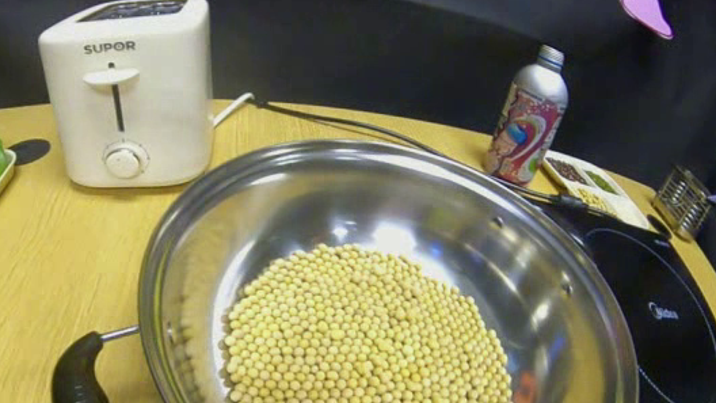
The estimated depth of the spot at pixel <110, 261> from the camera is 9.8 inches.
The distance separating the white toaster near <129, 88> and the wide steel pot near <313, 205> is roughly 6.1 inches.
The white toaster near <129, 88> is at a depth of 10.3 inches.
